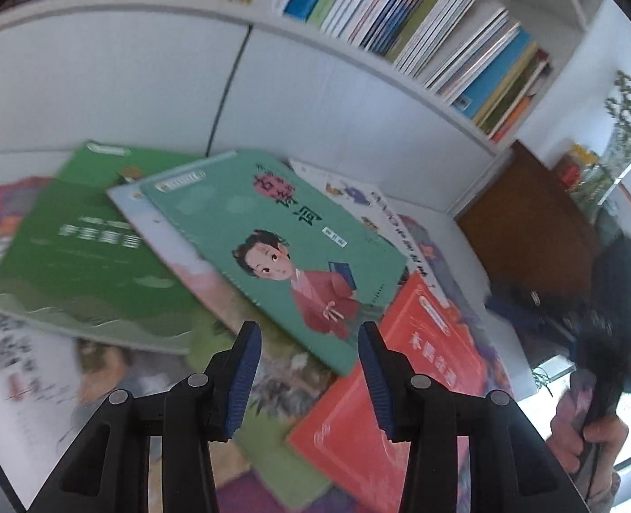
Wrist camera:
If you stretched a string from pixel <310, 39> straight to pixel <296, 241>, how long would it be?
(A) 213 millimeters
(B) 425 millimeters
(A)

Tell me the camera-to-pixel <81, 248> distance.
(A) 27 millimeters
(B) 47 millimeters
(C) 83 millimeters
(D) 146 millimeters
(D)

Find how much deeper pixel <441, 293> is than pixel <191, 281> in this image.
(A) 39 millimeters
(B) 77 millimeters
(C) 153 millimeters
(C)

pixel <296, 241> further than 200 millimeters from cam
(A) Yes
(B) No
(A)

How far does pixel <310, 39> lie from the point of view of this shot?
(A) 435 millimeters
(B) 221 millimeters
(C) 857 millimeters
(B)

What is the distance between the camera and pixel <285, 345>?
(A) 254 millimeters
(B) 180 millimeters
(B)

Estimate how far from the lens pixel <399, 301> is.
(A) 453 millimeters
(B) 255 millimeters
(B)

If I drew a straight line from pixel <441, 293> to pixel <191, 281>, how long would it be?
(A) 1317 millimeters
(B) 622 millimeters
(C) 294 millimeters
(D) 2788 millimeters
(C)

